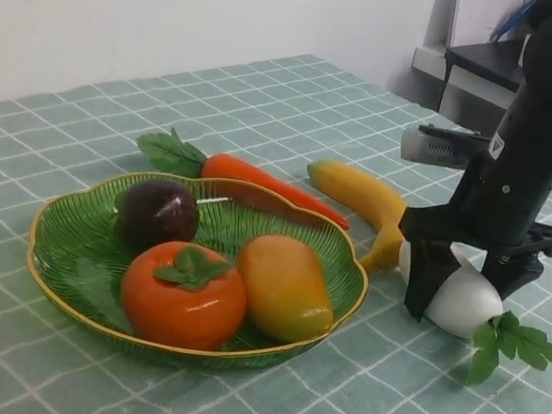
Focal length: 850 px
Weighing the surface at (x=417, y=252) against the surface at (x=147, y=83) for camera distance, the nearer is the surface at (x=417, y=252).
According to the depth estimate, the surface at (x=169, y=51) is 42.1in from the camera.
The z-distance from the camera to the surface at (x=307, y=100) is 46.1in.
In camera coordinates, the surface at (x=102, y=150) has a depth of 35.8in.
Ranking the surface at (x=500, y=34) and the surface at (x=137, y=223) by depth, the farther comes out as the surface at (x=500, y=34).
